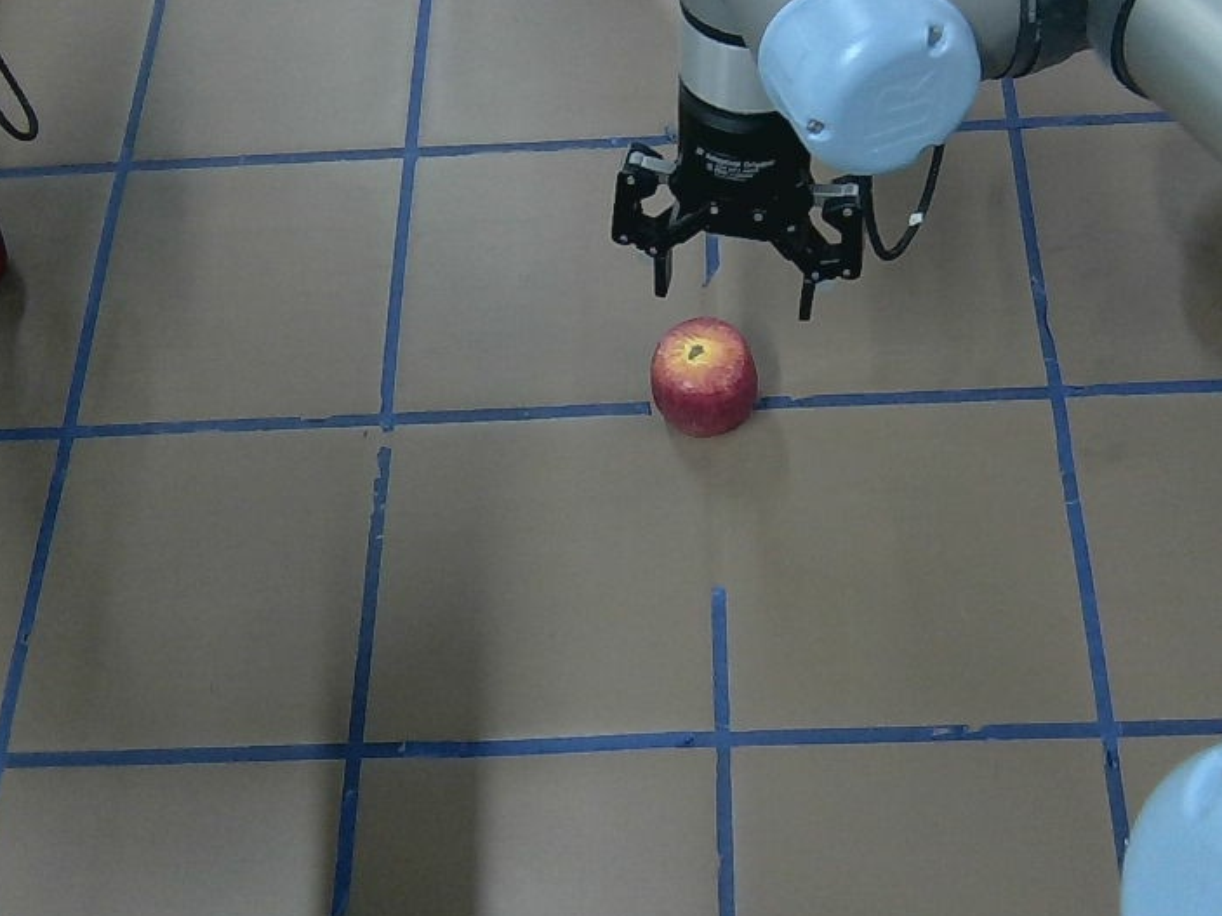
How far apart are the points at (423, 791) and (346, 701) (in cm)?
8.2
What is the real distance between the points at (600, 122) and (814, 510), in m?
0.38
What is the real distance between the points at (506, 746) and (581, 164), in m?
0.46
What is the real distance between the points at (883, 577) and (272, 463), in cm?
44.9
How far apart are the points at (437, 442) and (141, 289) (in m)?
0.28
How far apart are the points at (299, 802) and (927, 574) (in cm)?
43.9
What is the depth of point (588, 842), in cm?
76.7
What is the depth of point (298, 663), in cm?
82.5
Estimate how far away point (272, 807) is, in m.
0.78
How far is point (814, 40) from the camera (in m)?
0.46
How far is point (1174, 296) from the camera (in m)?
0.90
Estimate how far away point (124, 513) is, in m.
0.87
